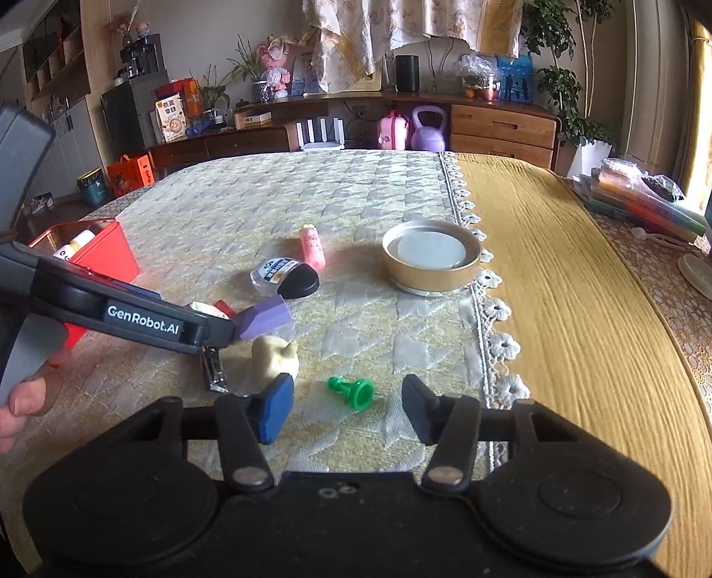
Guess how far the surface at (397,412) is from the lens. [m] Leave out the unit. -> 0.16
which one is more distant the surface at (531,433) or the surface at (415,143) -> surface at (415,143)
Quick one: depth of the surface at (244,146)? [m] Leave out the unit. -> 1.66
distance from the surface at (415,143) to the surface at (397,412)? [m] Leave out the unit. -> 1.54
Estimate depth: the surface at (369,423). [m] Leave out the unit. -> 0.16
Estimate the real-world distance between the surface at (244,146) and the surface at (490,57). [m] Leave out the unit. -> 1.42
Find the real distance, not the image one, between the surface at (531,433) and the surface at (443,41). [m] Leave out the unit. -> 1.89
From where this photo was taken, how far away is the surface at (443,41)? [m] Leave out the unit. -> 1.27
